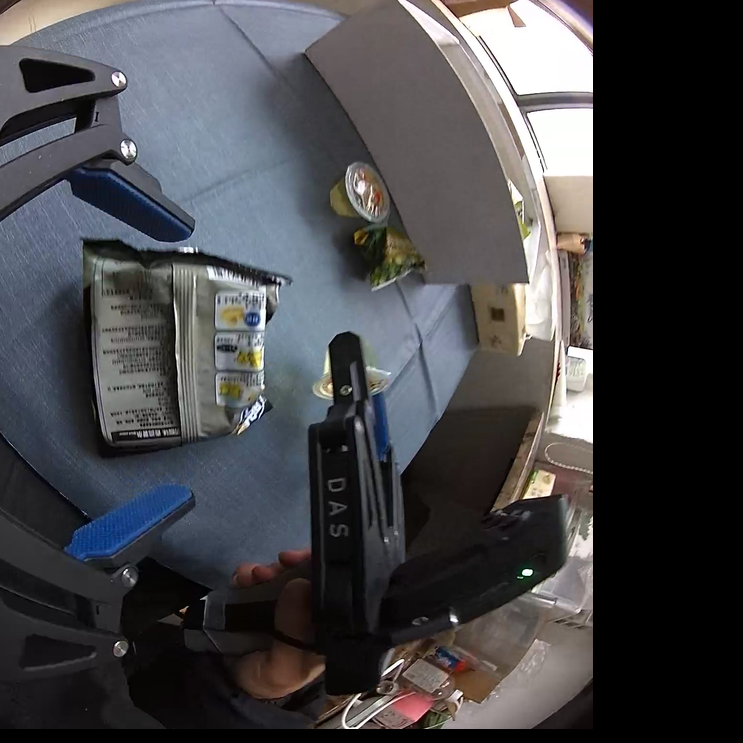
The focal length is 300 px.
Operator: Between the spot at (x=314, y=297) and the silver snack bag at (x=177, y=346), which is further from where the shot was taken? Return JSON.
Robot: {"result": "spot at (x=314, y=297)"}
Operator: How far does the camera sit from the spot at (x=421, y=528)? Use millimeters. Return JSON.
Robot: {"result_mm": 1044}
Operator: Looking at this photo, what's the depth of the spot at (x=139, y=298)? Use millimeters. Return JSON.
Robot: {"result_mm": 112}
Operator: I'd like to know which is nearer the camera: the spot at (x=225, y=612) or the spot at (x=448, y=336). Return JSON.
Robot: {"result": "spot at (x=225, y=612)"}
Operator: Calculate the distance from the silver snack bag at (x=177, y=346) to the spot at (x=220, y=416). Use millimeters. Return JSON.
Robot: {"result_mm": 41}
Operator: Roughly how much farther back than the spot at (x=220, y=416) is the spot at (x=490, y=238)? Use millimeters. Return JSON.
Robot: {"result_mm": 62}
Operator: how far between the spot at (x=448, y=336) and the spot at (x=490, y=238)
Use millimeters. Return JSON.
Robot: {"result_mm": 157}
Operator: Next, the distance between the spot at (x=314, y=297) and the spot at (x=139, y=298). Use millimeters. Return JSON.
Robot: {"result_mm": 126}
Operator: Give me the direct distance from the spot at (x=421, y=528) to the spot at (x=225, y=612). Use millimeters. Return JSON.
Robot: {"result_mm": 1225}
